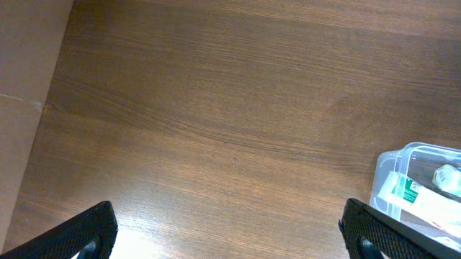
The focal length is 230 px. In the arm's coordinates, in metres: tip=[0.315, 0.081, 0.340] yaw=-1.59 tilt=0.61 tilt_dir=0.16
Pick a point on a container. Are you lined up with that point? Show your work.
Container: at (400, 161)
Spot straight below the gripper: (254, 174)
Gap right in the picture ≈ 0.215 m
Gap up in the picture ≈ 0.025 m
Picture right, in the arm's axes = (cos(yaw), sin(yaw)) = (cos(-1.59), sin(-1.59)) = (-0.019, -1.000)
Picture up, in the arm's axes = (-sin(yaw), cos(yaw)) = (1.000, -0.019)
Move = gap right × picture right + gap up × picture up = 0.215 × (-0.019, -1.000) + 0.025 × (1.000, -0.019) = (0.021, -0.215) m
New position = tip + move = (0.315, 0.081) + (0.021, -0.215) = (0.336, -0.134) m
Distance to move = √(0.021² + (-0.215)²) = 0.216 m
Lined up (within 0.02 m)? 0.216 ≥ 0.02, so no
